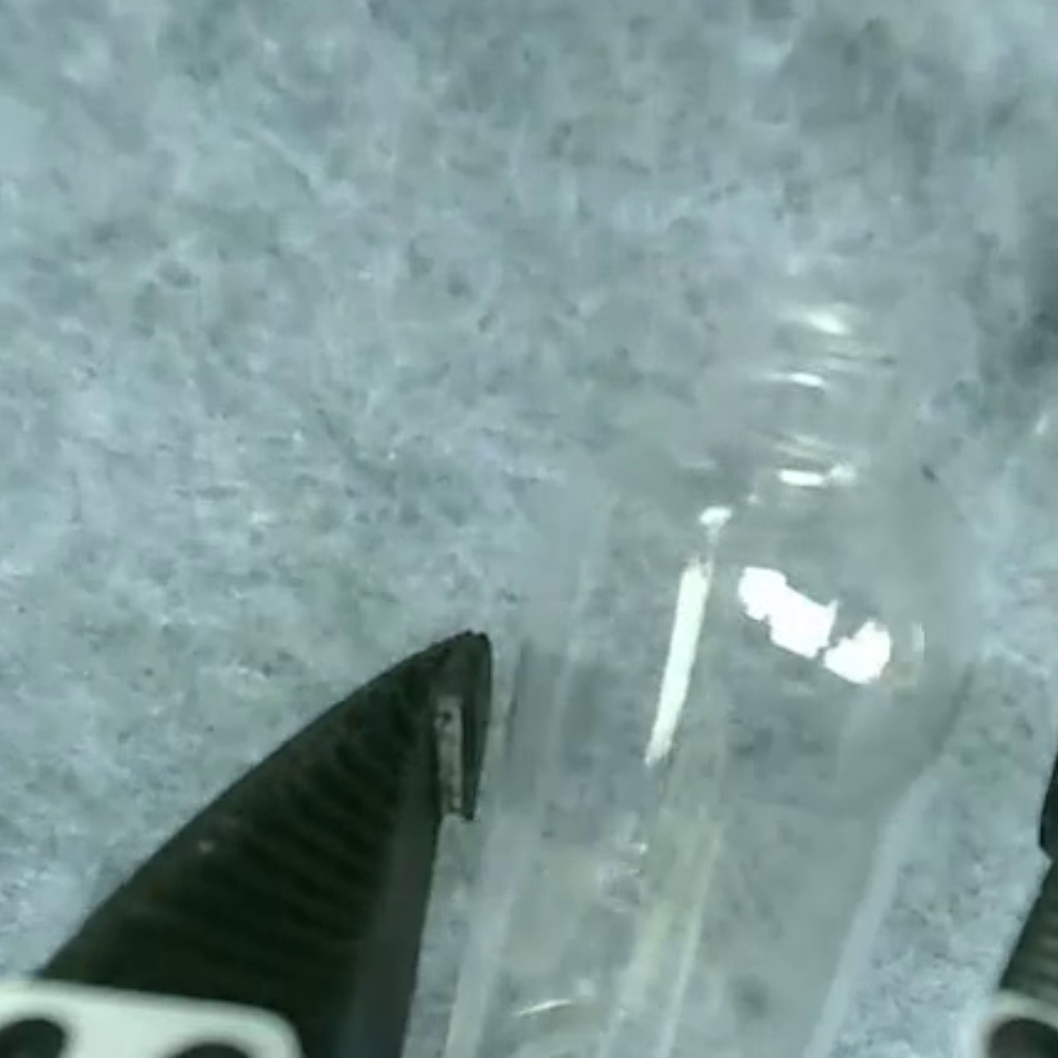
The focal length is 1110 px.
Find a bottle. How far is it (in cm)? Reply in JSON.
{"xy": [739, 685], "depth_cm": 12.7}
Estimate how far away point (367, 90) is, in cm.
10.7
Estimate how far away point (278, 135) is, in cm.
10.9
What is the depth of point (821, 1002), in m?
0.157
